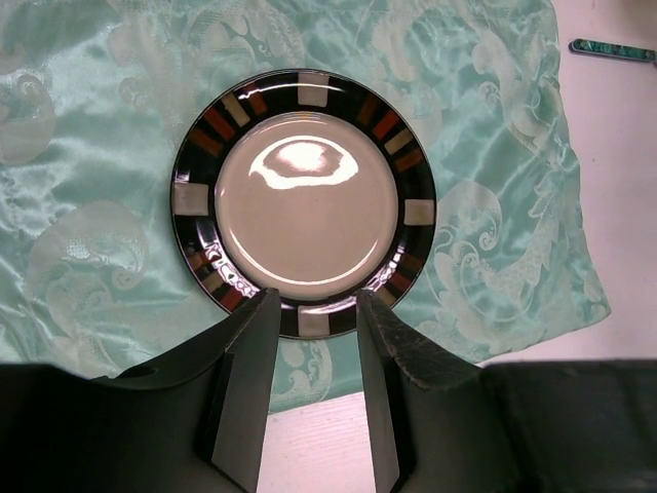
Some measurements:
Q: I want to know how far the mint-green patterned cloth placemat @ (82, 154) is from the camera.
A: Depth: 30.4cm.
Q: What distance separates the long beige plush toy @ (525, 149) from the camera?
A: I can't find the long beige plush toy in this picture.
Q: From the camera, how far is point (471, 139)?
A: It's roughly 39.3cm from the lens.
